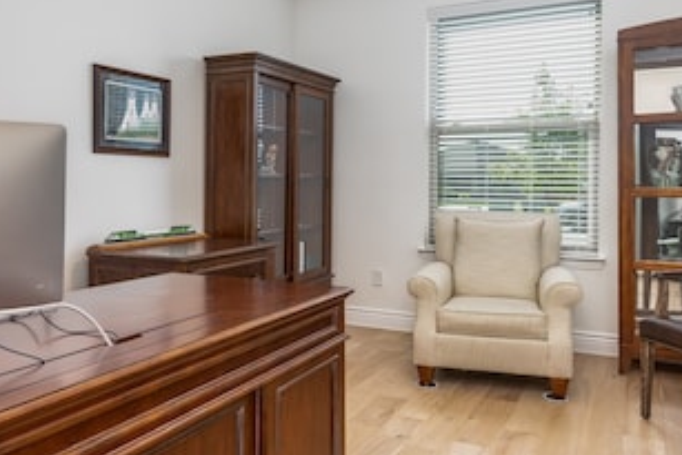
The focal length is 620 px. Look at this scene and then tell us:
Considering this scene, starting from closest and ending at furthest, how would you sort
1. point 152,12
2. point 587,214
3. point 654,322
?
point 654,322, point 152,12, point 587,214

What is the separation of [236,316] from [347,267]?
336 cm

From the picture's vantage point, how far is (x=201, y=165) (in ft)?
13.3

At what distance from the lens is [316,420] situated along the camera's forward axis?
1.92 metres

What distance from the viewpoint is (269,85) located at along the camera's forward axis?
4.02 m

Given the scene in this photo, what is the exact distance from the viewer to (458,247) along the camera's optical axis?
403 cm

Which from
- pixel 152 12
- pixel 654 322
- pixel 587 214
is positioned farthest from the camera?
pixel 587 214

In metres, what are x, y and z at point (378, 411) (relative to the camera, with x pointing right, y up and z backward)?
(0.19, -0.91, -3.20)

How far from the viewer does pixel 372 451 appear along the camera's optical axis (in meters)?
2.76

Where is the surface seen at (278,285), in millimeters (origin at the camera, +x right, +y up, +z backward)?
(-212, -188, -2125)

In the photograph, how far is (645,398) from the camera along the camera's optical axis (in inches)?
122

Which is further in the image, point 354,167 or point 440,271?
point 354,167

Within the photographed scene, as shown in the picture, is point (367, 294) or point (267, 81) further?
point (367, 294)

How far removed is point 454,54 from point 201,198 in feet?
6.95

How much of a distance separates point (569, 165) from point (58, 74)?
3217 millimetres

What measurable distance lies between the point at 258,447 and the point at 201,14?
310cm

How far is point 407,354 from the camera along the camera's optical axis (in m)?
4.23

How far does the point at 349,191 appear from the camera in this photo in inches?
194

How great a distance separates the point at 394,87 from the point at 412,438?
272cm

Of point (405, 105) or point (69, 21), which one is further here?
point (405, 105)

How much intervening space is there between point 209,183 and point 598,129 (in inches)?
101

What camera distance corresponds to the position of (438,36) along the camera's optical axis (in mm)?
4582

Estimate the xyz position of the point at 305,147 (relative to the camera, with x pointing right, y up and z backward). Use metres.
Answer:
(-0.26, 0.60, -4.55)
